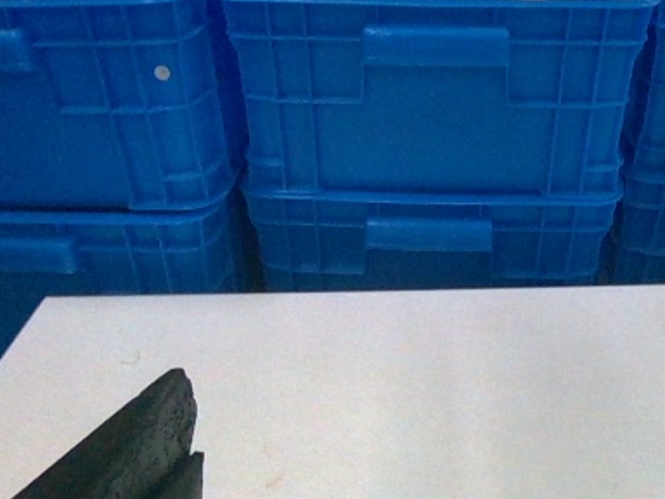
(1) Are my fingertips within 100 centimetres of the blue box at column 461, row 90?
Solution: yes
